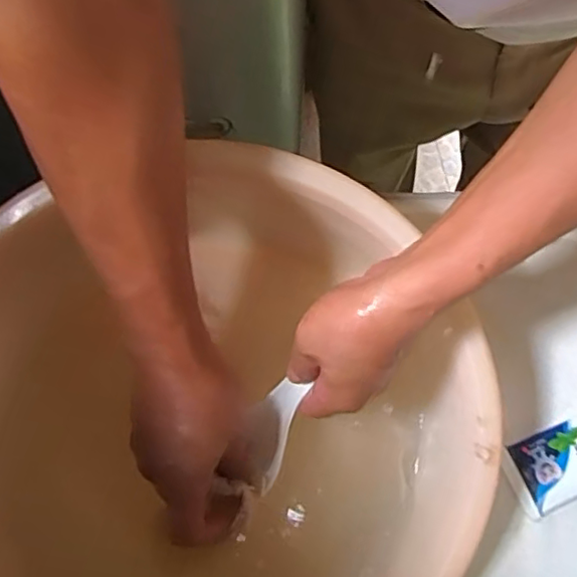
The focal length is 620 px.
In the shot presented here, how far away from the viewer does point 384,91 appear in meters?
0.572

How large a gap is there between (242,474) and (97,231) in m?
0.221

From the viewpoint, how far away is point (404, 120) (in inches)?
24.68

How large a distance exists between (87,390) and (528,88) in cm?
44.1

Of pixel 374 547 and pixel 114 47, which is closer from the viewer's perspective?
pixel 114 47

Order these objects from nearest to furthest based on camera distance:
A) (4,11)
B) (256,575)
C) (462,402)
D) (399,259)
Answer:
(4,11) → (399,259) → (462,402) → (256,575)

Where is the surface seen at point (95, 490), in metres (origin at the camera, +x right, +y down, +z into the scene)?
(-0.132, 0.140, 0.457)

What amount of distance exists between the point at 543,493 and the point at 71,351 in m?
0.345

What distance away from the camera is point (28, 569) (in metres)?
0.431

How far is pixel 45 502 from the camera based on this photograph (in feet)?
1.447

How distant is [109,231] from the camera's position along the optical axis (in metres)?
0.332

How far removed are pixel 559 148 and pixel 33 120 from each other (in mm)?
245

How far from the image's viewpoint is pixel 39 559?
1.426ft

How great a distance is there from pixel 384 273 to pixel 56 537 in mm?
288

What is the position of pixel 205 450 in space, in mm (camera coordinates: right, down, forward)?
(-50, 102, 406)

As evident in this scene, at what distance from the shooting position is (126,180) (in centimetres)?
31.5

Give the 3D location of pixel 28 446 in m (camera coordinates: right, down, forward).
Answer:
(-0.169, 0.103, 0.436)

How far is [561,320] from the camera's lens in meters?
0.475

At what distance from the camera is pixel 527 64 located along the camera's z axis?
0.506 metres

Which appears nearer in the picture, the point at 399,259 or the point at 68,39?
the point at 68,39

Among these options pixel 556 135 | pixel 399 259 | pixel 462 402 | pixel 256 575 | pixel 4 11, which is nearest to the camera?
pixel 4 11

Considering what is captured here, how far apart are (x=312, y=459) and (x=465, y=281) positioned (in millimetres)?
222
